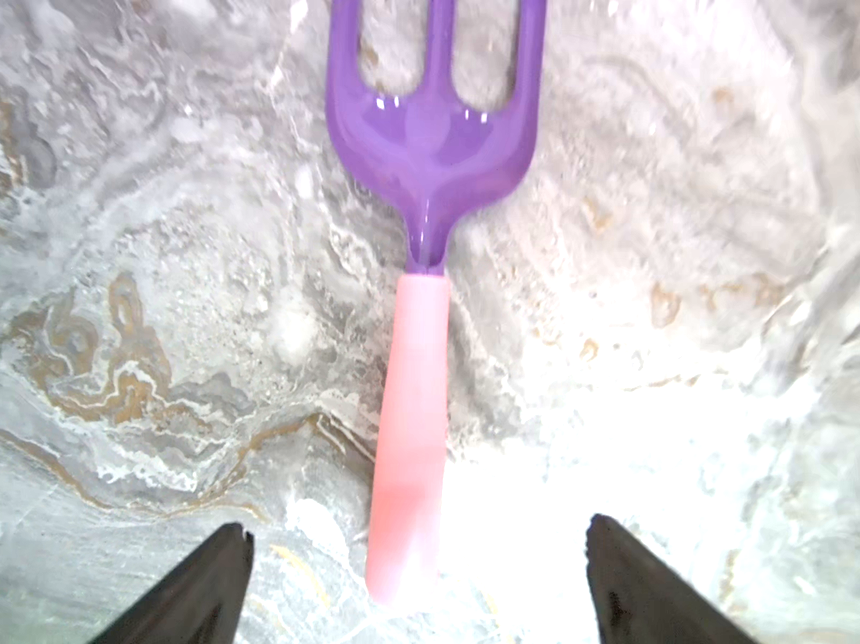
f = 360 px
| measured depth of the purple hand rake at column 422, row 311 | 4 in |
